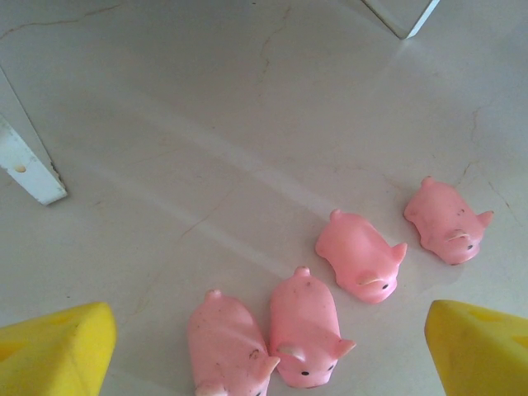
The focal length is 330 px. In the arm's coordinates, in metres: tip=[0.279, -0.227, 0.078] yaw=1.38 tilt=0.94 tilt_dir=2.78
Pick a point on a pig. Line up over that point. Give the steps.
Pig: pixel (232, 362)
Where the gripper would land: (247, 330)
Offset right in the picture ≈ -0.006 m
Offset up in the picture ≈ -0.011 m
Picture right, in the arm's axes = (cos(yaw), sin(yaw)) = (cos(1.38), sin(1.38)) = (0.190, 0.982)
Picture up, in the arm's axes = (-sin(yaw), cos(yaw)) = (-0.982, 0.190)
Move = offset right × picture right + offset up × picture up = -0.006 × (0.190, 0.982) + (-0.011) × (-0.982, 0.190) = (0.010, -0.008) m
Target = tip + move = (0.279, -0.227) + (0.010, -0.008) = (0.289, -0.235) m
Distance to move = √(0.010² + (-0.008)²) = 0.013 m
Lined up before the move (within 0.02 m)? 0.013 < 0.02, so yes
